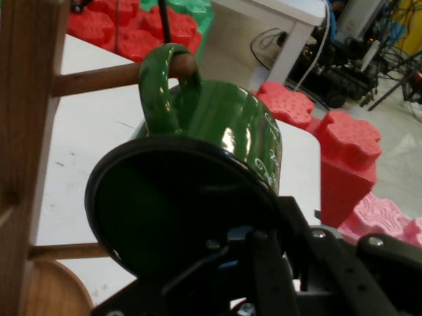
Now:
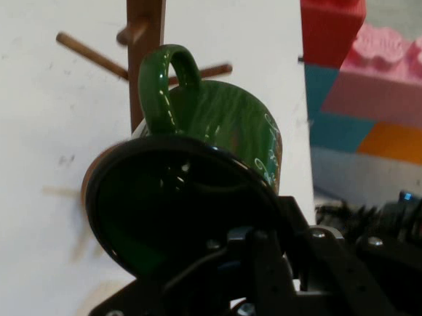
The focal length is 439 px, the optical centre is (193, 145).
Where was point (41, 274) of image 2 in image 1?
out of view
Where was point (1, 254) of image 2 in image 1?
out of view
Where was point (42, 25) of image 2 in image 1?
hidden
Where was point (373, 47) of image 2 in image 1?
[374, 216]
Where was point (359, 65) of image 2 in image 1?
[359, 230]
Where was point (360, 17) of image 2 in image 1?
[369, 183]
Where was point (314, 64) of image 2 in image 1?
hidden
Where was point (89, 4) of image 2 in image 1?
[105, 97]
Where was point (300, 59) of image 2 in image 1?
[316, 212]
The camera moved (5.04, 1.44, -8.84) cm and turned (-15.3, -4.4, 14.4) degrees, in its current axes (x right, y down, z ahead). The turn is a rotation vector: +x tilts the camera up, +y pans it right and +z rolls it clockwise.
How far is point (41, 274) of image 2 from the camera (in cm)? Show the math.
Same point in image 1: out of view, so can't triangulate
Estimated depth: about 45.6 cm
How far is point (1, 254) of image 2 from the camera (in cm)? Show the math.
Same point in image 1: out of view, so can't triangulate
Estimated depth: about 46.6 cm
